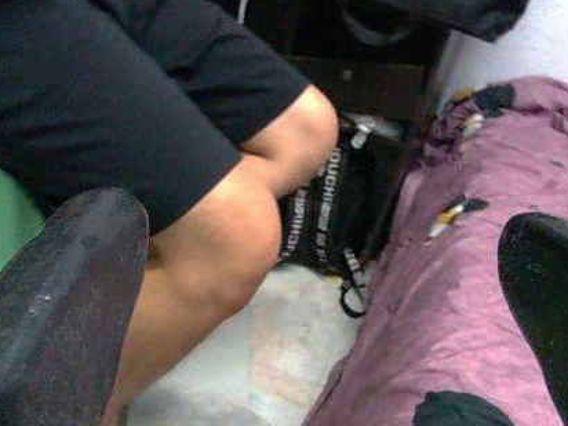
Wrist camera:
Q: So how far away from us is the spot at (532, 414) in this picture, in m? Just the number.
A: 0.527
Q: Compute the depth of the spot at (76, 312) in camera coordinates. Answer in m. Just the number.
A: 0.068
Q: Need depth of the spot at (109, 61) from the camera. Answer in m. Just the number.
A: 0.544
Q: Depth check: is the spot at (499, 400) in front of the spot at (459, 127) from the camera's point of view? Answer yes or no.
A: Yes
Q: What is the true 3D distance from the spot at (109, 61) to the spot at (76, 312), in m? Just the number.
A: 0.523
Q: If you stretched a string from the spot at (459, 127) straight to the spot at (254, 91), how long would it be, in m? Just the number.
A: 0.648
